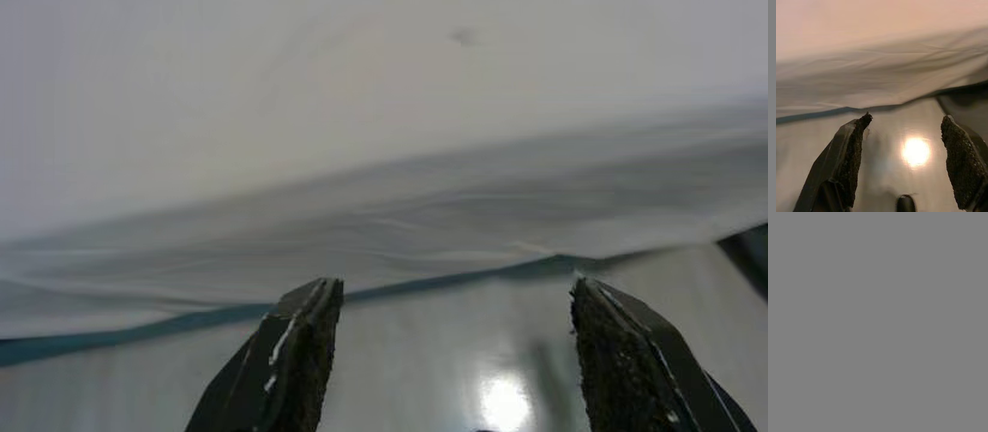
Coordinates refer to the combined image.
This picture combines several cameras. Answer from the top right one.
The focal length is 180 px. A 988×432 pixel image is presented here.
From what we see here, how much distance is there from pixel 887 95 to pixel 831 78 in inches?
5.51

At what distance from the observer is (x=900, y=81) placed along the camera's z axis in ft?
1.253

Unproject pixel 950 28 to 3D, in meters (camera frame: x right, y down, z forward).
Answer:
(0.108, -0.121, 0.272)

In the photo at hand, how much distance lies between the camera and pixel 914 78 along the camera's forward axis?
1.225ft

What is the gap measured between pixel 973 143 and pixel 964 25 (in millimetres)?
254

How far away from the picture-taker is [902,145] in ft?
2.207

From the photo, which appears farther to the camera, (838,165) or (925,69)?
(925,69)

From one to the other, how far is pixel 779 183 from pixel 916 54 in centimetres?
87.6

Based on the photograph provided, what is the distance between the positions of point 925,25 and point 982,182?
26.4 centimetres

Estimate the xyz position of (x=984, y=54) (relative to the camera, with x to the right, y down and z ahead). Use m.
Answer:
(0.186, -0.093, 0.314)

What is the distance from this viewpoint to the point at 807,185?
63mm

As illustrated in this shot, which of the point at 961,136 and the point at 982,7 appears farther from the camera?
the point at 982,7

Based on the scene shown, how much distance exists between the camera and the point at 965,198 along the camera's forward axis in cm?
7.5

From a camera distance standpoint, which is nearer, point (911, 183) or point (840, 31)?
point (840, 31)

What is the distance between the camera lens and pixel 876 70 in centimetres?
34.2

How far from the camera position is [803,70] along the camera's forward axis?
0.326m

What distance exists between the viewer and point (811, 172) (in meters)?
0.068
